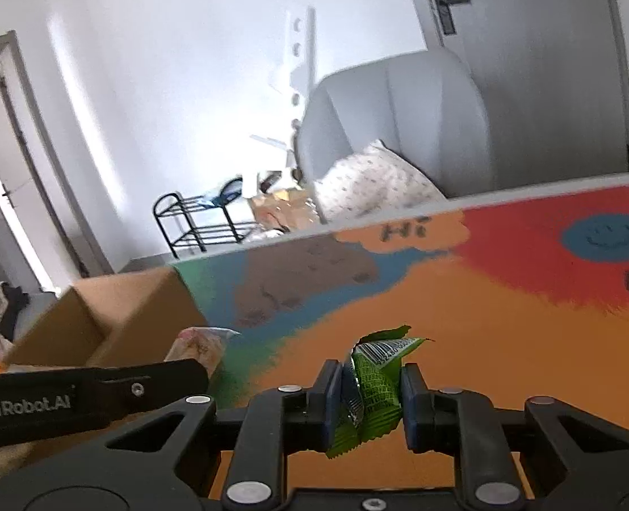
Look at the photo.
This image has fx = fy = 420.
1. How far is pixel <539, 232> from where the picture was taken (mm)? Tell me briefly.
Maybe 360 mm.
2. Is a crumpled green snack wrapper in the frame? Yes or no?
yes
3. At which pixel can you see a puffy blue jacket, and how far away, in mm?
The camera can't see the puffy blue jacket from here.
